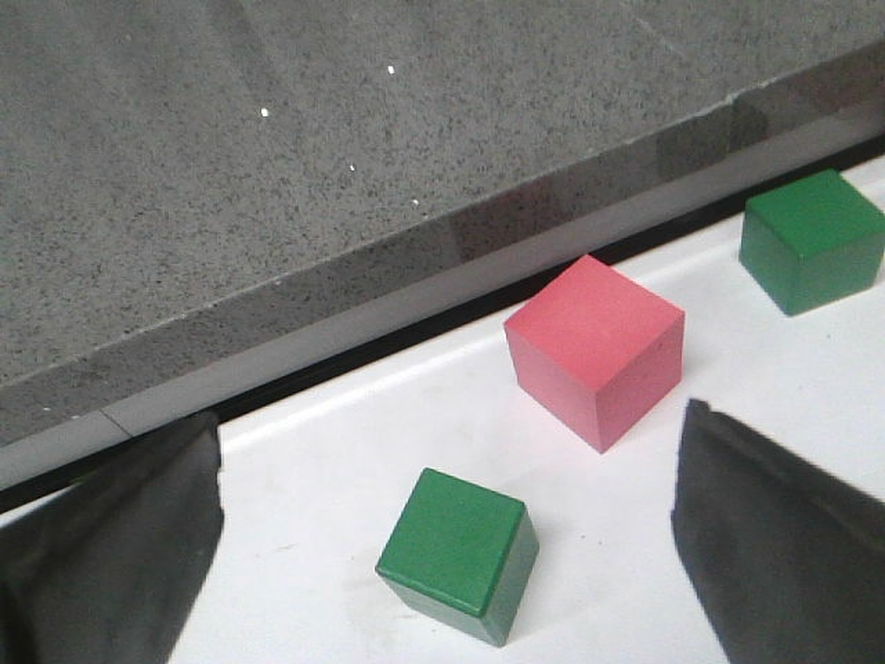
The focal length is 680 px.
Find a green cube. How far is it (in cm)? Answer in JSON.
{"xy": [459, 554], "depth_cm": 27.5}
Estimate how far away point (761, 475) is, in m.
0.084
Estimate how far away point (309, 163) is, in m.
0.393
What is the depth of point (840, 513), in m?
0.072
